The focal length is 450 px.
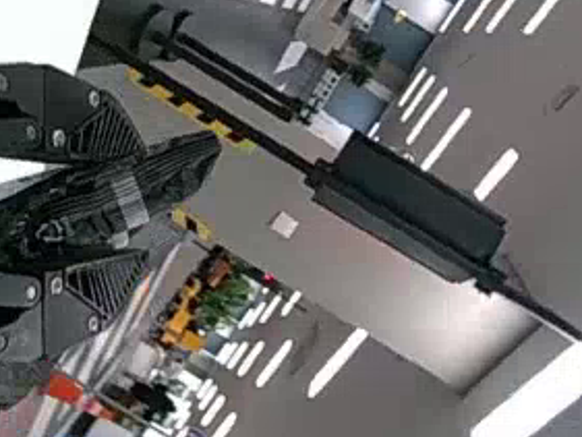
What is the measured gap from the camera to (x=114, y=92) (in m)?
2.371

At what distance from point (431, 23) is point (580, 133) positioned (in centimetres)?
920.3

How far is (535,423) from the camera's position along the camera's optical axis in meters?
2.169

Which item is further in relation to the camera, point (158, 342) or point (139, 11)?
point (158, 342)

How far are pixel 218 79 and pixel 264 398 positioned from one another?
21.197ft

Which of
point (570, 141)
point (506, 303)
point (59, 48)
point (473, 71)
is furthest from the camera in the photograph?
point (473, 71)

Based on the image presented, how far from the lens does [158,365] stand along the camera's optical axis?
1017.4cm

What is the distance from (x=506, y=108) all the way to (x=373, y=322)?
3395mm

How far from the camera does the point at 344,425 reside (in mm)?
4165

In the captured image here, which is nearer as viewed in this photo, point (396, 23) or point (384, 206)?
point (384, 206)

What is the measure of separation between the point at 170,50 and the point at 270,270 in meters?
1.343

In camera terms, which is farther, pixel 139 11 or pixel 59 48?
pixel 139 11

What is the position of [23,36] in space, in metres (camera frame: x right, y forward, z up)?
(-0.269, 0.444, 0.184)

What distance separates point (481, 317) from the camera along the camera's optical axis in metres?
2.562

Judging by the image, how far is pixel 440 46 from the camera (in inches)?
440.03

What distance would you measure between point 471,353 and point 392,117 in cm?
949.3

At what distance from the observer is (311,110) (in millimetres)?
11501

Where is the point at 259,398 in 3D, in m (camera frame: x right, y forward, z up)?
(-0.540, 7.804, -3.124)

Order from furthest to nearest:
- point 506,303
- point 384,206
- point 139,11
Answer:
point 506,303
point 139,11
point 384,206

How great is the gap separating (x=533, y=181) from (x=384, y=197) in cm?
233.4

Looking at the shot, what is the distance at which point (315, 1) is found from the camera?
6147mm

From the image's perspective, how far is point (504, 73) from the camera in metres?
5.570

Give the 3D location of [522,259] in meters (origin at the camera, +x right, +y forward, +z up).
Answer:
(1.564, 3.020, -0.279)
